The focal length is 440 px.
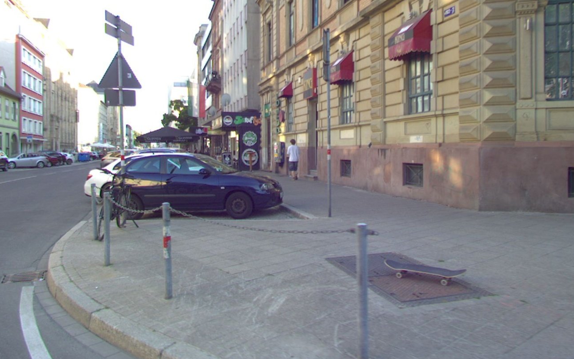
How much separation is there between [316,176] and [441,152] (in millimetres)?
8162

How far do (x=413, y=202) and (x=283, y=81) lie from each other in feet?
45.0

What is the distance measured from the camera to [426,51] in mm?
10751

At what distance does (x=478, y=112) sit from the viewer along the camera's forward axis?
8775 mm

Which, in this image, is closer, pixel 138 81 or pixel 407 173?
pixel 138 81

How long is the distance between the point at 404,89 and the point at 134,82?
6720 mm

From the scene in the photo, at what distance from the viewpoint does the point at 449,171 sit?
31.6 feet

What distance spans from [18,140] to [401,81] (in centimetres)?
5673

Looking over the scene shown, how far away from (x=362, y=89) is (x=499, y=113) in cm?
580

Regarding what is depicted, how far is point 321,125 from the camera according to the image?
1726 centimetres

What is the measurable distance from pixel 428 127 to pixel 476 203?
2391 millimetres

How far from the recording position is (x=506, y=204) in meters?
8.65

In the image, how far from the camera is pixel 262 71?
1022 inches

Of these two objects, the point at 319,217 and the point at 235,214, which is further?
the point at 235,214

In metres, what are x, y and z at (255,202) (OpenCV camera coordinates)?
(-0.66, 0.47, 9.42)

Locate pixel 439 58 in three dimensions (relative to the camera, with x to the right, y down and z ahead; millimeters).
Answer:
(3428, -2654, 10034)

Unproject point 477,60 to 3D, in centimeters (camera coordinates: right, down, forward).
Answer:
(371, -226, 871)

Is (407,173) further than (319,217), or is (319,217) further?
(407,173)

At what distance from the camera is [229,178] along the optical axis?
369 inches

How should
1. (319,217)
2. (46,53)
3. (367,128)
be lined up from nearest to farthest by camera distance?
(319,217) → (367,128) → (46,53)

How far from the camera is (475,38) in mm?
8827

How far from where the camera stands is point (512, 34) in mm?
8413

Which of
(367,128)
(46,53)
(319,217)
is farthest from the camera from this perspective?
(46,53)
